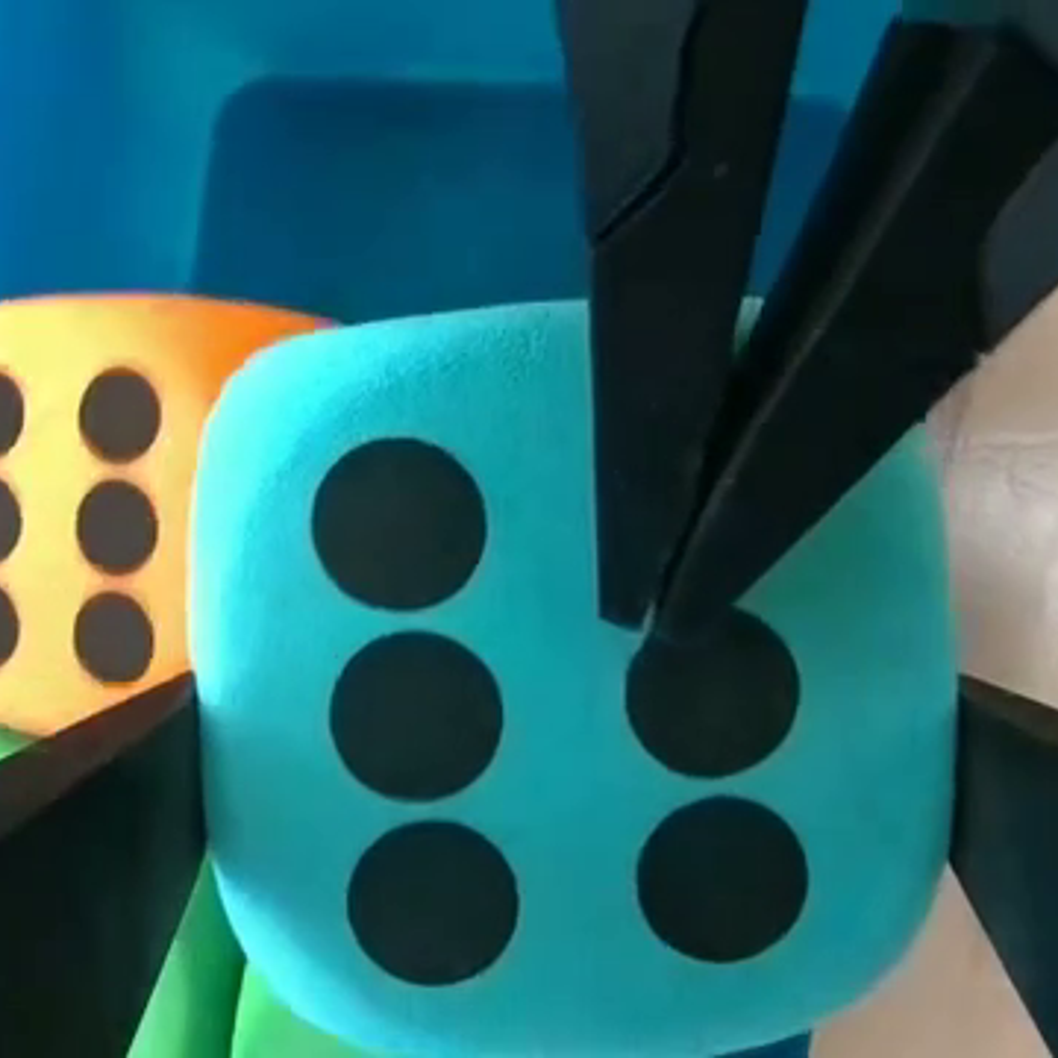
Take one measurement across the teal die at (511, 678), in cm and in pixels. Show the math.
Real span ~ 7.6 cm
Opposite edges: (198, 678), (953, 678)
Apparent span = 953 - 198 = 755 px
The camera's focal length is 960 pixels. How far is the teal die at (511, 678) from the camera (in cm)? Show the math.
Depth = focal length * real span / apparent span = 960 * 7.6 / 755 = 9.7 cm
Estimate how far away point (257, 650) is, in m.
0.095
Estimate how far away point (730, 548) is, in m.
0.079
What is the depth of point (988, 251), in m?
0.059
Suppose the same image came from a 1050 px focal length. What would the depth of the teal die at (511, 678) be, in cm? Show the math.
Depth = focal length * real span / apparent span = 1050 * 7.6 / 755 = 10.6 cm
